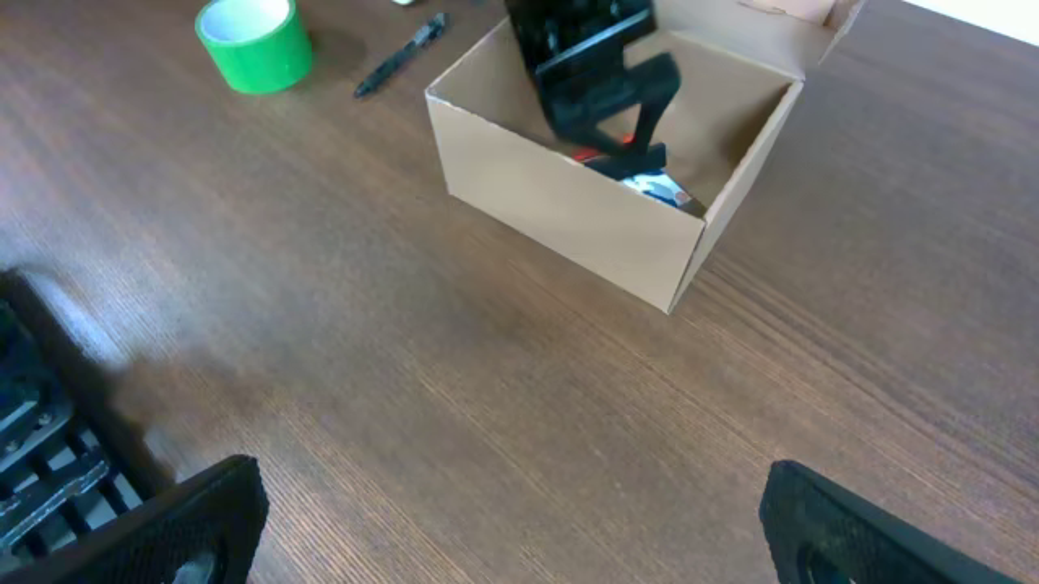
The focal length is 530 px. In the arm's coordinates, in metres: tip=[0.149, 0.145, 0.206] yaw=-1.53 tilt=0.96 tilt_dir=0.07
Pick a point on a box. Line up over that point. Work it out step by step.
Box: at (744, 49)
Spot straight below the gripper: (532, 560)
Error right in the picture ≈ 0.142 m
Error up in the picture ≈ 0.291 m
Picture right, in the arm's axes = (cos(yaw), sin(yaw)) = (cos(-1.53), sin(-1.53)) = (0.041, -0.999)
Picture up, in the arm's axes = (-sin(yaw), cos(yaw)) = (0.999, 0.041)
Move = error right × picture right + error up × picture up = 0.142 × (0.041, -0.999) + 0.291 × (0.999, 0.041) = (0.297, -0.130) m
Goal = tip + move = (0.149, 0.145) + (0.297, -0.130) = (0.446, 0.015) m
Distance to move = √(0.297² + (-0.130)²) = 0.324 m
Lined up to begin with (within 0.02 m)? 0.324 ≥ 0.02, so no
